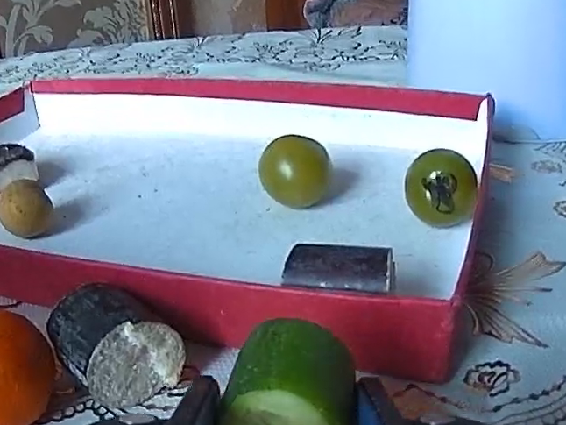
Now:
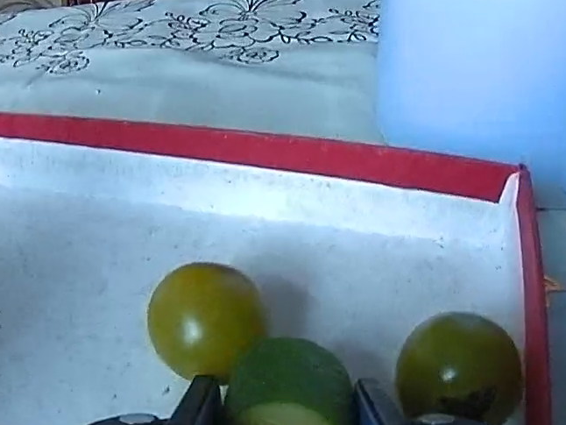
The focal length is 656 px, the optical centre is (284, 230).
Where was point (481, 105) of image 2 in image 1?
[472, 74]
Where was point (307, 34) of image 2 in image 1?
[361, 55]
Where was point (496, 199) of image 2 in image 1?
[474, 118]
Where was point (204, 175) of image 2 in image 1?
[288, 113]
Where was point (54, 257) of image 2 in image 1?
[191, 160]
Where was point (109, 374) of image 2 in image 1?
[232, 205]
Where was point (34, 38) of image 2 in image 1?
[150, 58]
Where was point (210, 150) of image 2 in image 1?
[295, 96]
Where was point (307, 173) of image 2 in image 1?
[357, 108]
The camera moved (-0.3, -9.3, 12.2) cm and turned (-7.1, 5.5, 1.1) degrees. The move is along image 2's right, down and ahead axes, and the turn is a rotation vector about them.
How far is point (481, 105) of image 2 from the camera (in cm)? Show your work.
In image 1: (472, 74)
Lens distortion: too large to triangulate
Depth by eye ≈ 25.3 cm
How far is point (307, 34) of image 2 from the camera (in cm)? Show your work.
In image 1: (361, 55)
Lens distortion: too large to triangulate
Depth by eye ≈ 41.6 cm
